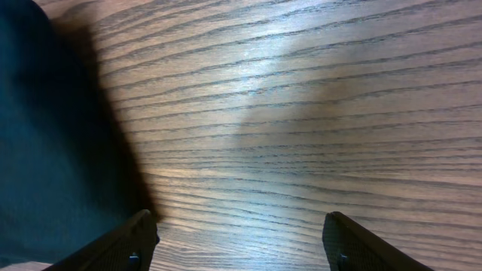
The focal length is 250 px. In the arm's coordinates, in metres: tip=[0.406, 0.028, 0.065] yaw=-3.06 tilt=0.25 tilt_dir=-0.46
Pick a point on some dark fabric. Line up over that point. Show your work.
Dark fabric: pixel (69, 198)
Going straight down, the gripper lands at: (263, 155)
Offset right in the image ~ -0.136 m
Offset up in the image ~ -0.035 m
Image right, in the arm's axes = (cos(yaw), sin(yaw)) = (cos(-3.06), sin(-3.06)) = (-0.997, -0.082)
Image up, in the arm's axes = (-sin(yaw), cos(yaw)) = (0.082, -0.997)
Move = offset right * image right + offset up * image up = -0.136 * (-0.997, -0.082) + (-0.035) * (0.082, -0.997) = (0.133, 0.046) m
New position = tip + move = (0.406, 0.028) + (0.133, 0.046) = (0.539, 0.074) m
Distance to move = sqrt(0.133**2 + 0.046**2) = 0.141 m
Lined up to begin with (within 0.02 m)? 0.141 >= 0.02, so no
